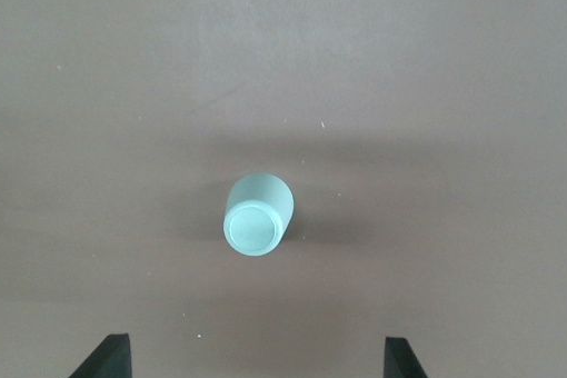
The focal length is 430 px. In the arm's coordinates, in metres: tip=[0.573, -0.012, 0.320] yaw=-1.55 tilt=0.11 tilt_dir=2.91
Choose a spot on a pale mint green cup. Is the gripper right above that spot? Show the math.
Pale mint green cup: pixel (257, 215)
Going straight down, the gripper lands at: (286, 179)
Gap right in the image: about -0.024 m
Gap up in the image: about -0.016 m
Image right, in the arm's axes = (cos(yaw), sin(yaw)) = (cos(-1.55), sin(-1.55)) = (0.021, -1.000)
Image up, in the arm's axes = (-sin(yaw), cos(yaw)) = (1.000, 0.021)
Move = gap right * image right + gap up * image up = -0.024 * (0.021, -1.000) + (-0.016) * (1.000, 0.021) = (-0.017, 0.024) m
Target = tip + move = (0.573, -0.012) + (-0.017, 0.024) = (0.556, 0.012) m
Length of the move = sqrt((-0.017)^2 + 0.024^2) = 0.029 m
Lined up (within 0.02 m)? 0.029 >= 0.02, so no
